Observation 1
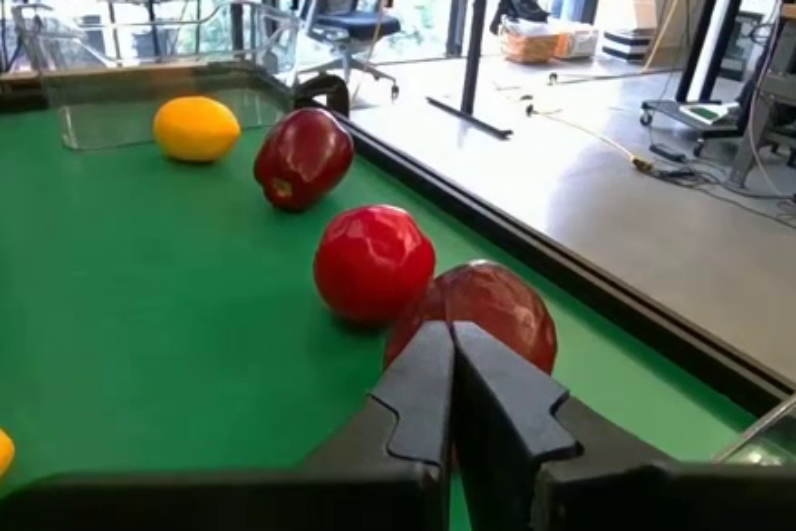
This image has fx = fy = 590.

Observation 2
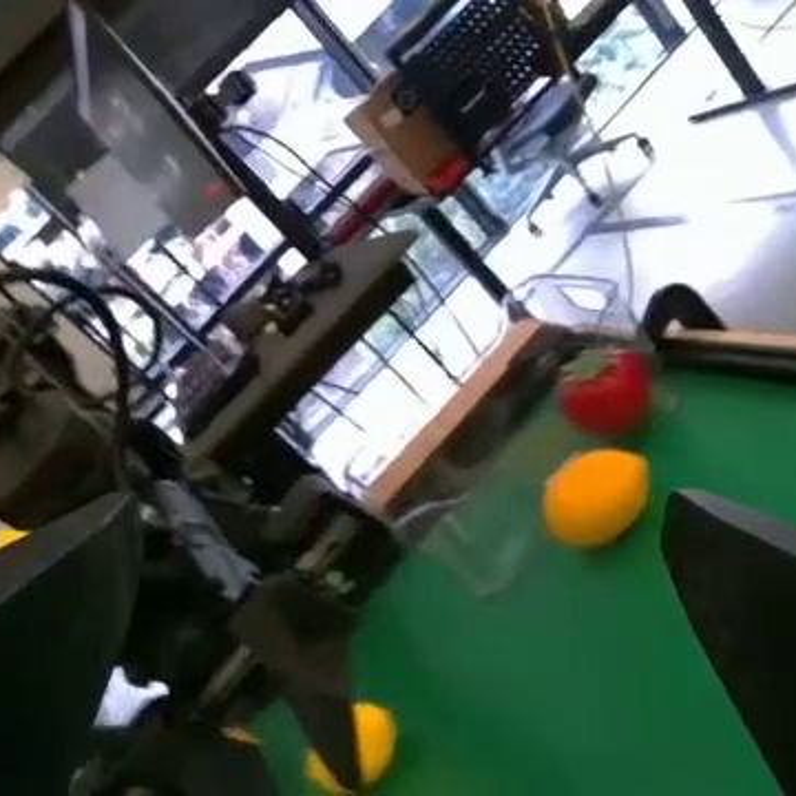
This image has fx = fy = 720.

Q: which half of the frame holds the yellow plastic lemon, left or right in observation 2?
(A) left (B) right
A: (B)
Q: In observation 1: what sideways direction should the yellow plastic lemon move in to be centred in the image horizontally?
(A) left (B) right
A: (B)
